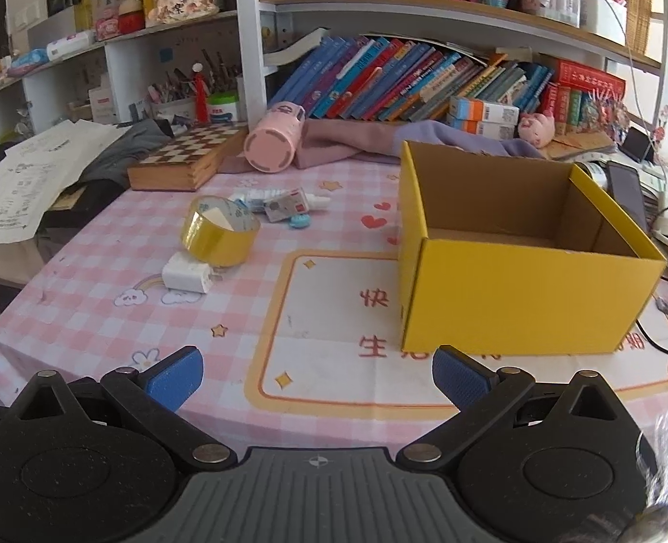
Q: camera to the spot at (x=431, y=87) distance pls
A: 67.5 centimeters
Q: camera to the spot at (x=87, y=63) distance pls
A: 85.2 centimeters
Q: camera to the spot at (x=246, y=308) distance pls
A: 34.1 centimeters
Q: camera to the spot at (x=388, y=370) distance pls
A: 28.6 centimeters
